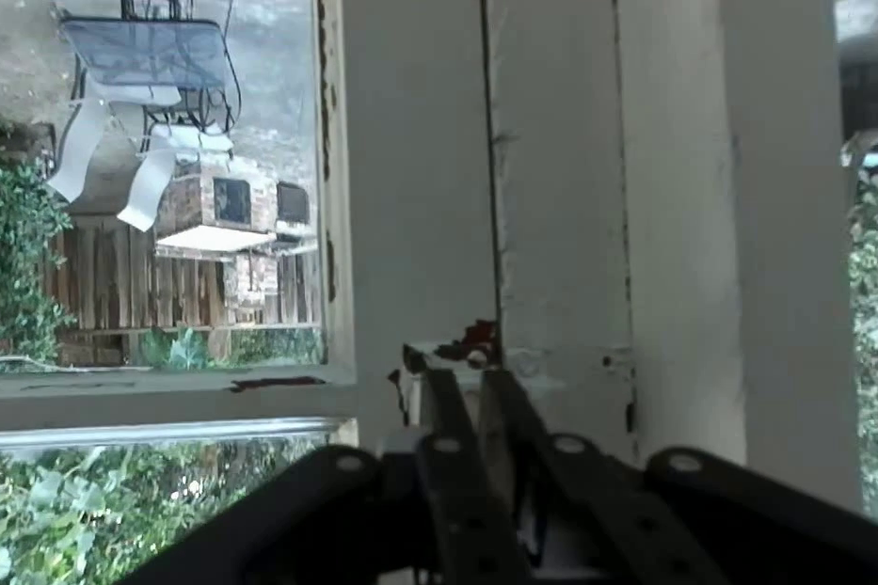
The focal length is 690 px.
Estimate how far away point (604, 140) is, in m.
0.23
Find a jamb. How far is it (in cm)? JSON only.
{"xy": [562, 189], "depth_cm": 22.5}
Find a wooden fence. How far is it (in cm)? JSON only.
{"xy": [148, 283], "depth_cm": 489.1}
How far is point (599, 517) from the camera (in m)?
0.10
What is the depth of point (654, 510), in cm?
10.0
